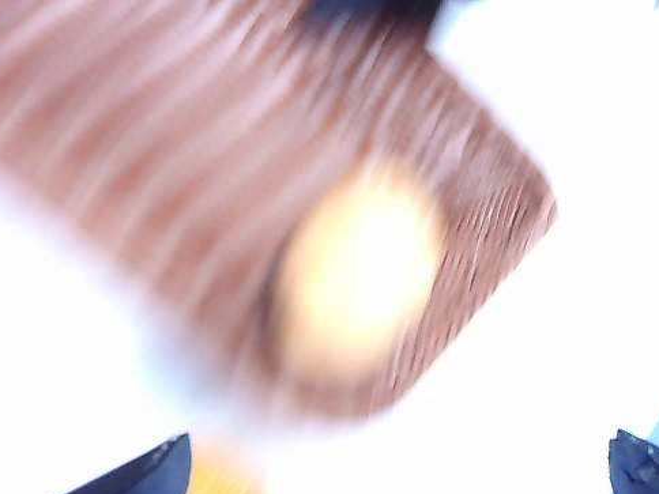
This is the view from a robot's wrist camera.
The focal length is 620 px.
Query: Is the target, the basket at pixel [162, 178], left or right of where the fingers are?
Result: Left.
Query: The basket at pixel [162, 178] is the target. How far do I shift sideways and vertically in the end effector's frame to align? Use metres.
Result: 0.118 metres left; 0.033 metres up.
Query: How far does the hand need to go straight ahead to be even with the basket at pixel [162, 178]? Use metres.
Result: 0.197 metres.
